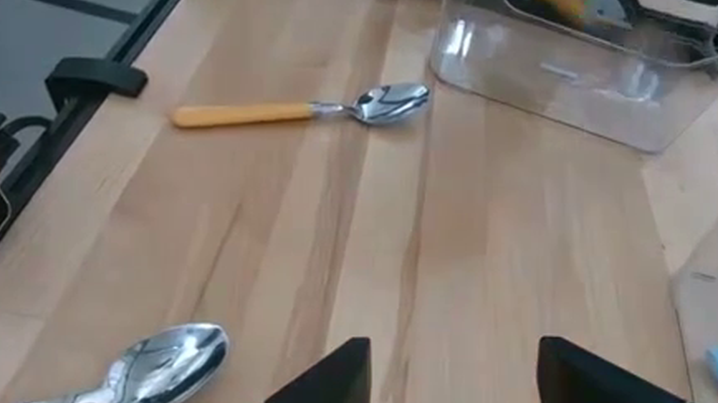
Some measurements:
Is the gripper more to the left than the orange handle near 194,116 is? Answer yes or no.
=> no
Along the gripper's pointing direction, would the orange handle near 194,116 lie beyond a 23 inches advance? Answer yes or no.
=> no
